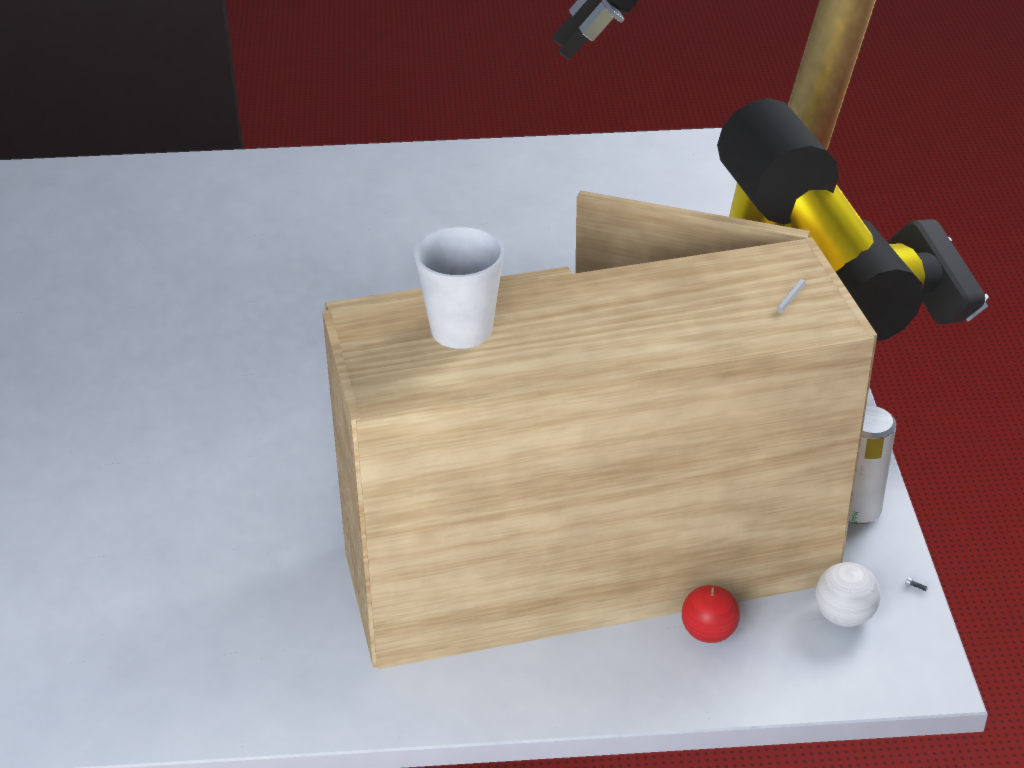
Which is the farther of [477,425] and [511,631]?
[511,631]

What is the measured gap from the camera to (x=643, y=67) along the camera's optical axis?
4.649 meters

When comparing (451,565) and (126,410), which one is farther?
(126,410)

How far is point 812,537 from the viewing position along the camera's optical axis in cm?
183.5

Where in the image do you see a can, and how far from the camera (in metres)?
[872,465], 1.900 metres

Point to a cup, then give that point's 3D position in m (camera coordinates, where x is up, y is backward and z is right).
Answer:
(460,296), at (0.081, -1.624, -0.047)

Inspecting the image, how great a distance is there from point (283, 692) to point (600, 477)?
0.392 meters

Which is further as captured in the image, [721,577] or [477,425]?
[721,577]

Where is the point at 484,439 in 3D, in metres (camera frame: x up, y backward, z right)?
(-0.052, -1.642, -0.026)

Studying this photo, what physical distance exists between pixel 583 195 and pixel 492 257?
246 mm

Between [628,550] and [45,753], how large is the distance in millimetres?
608

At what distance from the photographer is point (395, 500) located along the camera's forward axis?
5.454 ft

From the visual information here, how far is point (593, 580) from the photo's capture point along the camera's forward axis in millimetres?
1796

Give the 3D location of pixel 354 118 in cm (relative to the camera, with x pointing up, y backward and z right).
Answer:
(67.2, -446.0, -39.9)

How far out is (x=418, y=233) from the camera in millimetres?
2414

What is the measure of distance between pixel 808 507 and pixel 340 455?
1.578ft

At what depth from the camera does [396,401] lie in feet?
5.295

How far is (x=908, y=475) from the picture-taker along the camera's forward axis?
339.8cm

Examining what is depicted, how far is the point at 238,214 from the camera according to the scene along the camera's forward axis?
8.054ft
